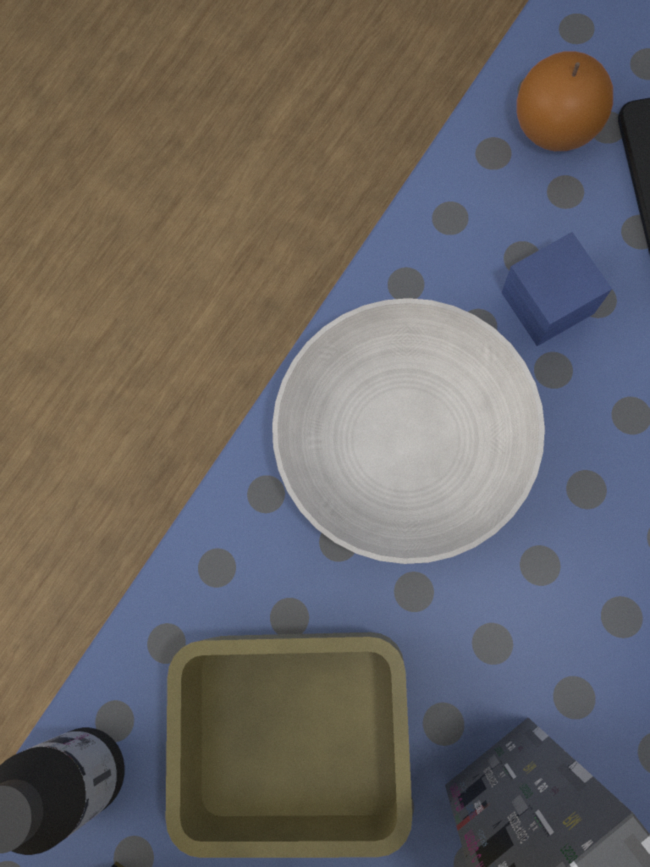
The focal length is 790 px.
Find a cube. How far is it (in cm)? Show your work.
Pixel: (554, 289)
Opposite edges: (515, 313), (594, 263)
Span in pixels = √((594 - 515)² + (313 - 263)²) = 93 px
Physical span ≈ 5.6 cm
Depth = focal length · physical span / span in pixels = 790 · 5.6 / 93 = 47.6 cm
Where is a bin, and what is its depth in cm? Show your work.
Pixel: (288, 747)
Opposite edges: (167, 745), (408, 745)
Span in pixels = 408 - 167 = 241 px
Physical span ≈ 12.9 cm
Depth = focal length · physical span / span in pixels = 790 · 12.9 / 241 = 42.3 cm
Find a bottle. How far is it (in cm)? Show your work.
Pixel: (57, 789)
Opposite edges: (36, 745), (73, 831)
Span in pixels = √((73 - 36)² + (831 - 745)²) = 94 px
Physical span ≈ 4.7 cm
Depth = focal length · physical span / span in pixels = 790 · 4.7 / 94 = 39.5 cm
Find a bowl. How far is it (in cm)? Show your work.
Pixel: (408, 431)
Opposite edges: (287, 370), (529, 491)
Span in pixels = √((529 - 287)² + (491 - 370)²) = 271 px
Physical span ≈ 15.7 cm
Depth = focal length · physical span / span in pixels = 790 · 15.7 / 271 = 45.8 cm
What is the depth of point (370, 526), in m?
0.475
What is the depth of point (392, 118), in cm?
151.9
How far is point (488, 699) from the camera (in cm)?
46.6
